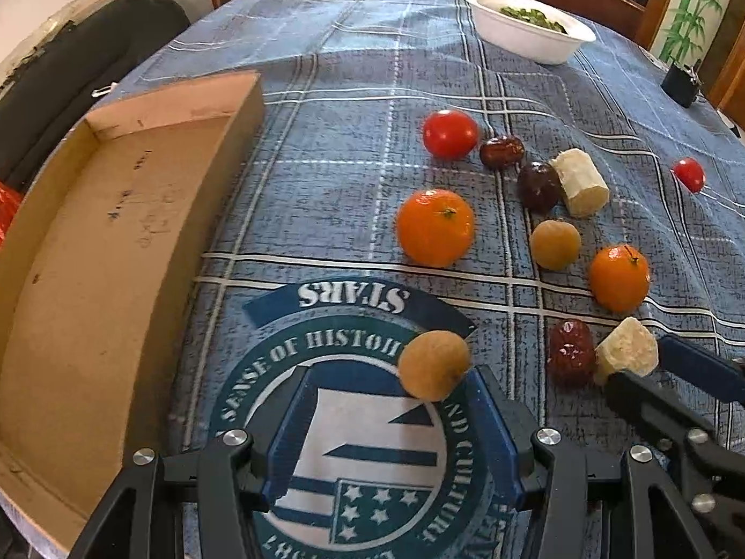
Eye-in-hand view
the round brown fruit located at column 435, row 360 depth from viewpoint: 117 millimetres
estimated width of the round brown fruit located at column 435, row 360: 24 millimetres
